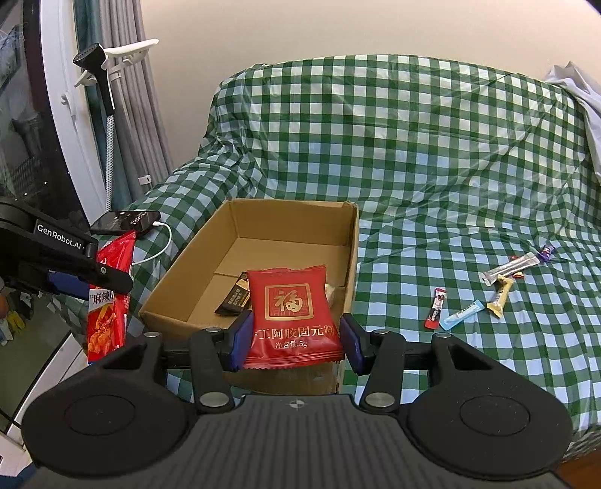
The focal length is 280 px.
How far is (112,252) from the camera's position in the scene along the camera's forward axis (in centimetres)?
22.4

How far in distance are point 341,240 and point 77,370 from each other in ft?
3.81

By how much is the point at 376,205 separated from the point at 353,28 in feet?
1.91

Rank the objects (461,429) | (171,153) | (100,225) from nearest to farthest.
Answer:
(461,429), (100,225), (171,153)

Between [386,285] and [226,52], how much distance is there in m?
0.92

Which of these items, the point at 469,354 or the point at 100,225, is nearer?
the point at 469,354

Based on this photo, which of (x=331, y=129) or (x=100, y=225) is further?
(x=331, y=129)

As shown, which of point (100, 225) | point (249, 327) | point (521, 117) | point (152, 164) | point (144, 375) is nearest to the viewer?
point (144, 375)

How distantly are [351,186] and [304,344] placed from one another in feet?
2.22

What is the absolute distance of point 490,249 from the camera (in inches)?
21.96

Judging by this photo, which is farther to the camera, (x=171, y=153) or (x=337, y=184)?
(x=171, y=153)

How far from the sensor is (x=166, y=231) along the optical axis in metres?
0.51

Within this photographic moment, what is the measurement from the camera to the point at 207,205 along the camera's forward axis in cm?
62.9

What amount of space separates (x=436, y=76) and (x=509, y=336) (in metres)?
0.66

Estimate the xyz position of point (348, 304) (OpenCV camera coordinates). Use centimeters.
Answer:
(6.1, 6.4, 33.2)

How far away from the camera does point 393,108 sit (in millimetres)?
647

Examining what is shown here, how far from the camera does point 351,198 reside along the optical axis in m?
0.75

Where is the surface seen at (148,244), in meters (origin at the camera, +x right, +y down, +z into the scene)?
(-0.274, -0.014, 0.467)

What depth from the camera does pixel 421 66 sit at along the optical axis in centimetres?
58.5

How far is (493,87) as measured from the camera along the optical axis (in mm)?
541

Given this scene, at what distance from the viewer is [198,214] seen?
0.60 meters

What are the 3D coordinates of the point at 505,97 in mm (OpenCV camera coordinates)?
(583, -434, 538)

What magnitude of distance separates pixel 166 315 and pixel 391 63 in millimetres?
790
